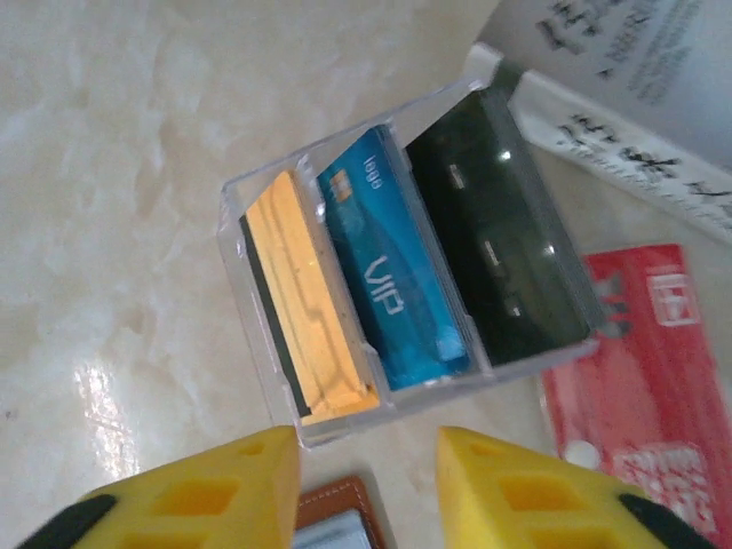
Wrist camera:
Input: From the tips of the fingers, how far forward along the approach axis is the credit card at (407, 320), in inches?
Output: 2.6 in
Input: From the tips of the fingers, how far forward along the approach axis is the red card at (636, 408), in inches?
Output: 3.0 in
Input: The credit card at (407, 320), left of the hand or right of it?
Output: right
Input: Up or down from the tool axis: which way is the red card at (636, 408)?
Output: down
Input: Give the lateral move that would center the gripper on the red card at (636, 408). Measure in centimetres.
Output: 11.3 cm to the right
